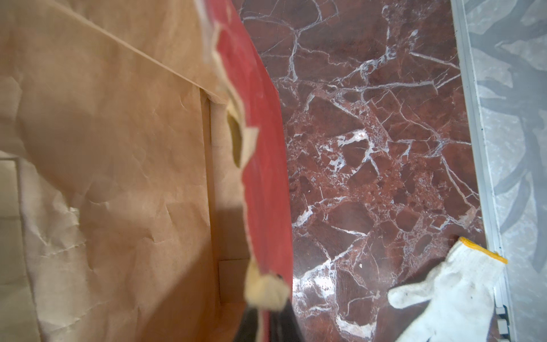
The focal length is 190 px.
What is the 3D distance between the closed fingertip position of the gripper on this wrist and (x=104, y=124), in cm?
17.4

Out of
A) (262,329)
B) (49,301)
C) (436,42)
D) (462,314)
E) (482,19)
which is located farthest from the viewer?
(482,19)

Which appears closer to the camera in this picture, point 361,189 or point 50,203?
point 50,203

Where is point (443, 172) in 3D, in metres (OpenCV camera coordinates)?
(0.292, 0.000, 0.317)

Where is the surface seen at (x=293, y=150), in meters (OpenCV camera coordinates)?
(0.045, -0.035, 0.328)

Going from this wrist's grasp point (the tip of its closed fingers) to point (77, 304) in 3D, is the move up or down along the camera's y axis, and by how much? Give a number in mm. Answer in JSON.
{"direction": "down", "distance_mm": 45}

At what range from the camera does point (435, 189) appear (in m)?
0.317

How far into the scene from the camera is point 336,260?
31.9 cm

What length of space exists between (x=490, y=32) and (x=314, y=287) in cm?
51.3

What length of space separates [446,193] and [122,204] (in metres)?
0.455

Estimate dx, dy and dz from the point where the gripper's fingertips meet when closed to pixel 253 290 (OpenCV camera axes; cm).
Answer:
(-0.6, -0.7, -2.0)

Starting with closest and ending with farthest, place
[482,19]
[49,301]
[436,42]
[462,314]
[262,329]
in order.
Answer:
[262,329] < [49,301] < [462,314] < [436,42] < [482,19]

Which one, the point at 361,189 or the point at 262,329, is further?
the point at 361,189

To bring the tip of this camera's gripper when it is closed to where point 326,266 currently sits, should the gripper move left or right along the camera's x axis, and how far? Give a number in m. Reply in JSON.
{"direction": "right", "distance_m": 0.097}

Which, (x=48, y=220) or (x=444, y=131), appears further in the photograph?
(x=444, y=131)

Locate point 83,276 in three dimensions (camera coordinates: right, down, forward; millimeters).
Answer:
(-148, 79, 154)

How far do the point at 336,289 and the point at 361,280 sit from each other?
0.043m

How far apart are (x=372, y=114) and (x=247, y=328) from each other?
350mm

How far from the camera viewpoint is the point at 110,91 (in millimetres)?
153

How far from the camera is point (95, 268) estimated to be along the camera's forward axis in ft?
0.532

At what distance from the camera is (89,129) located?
0.151 m

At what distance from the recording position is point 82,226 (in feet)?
0.510

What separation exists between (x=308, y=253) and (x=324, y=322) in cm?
10.6

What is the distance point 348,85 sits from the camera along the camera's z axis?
329mm

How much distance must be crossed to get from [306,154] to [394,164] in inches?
5.80

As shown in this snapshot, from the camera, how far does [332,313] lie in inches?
12.37

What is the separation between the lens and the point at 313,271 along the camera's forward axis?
320 mm
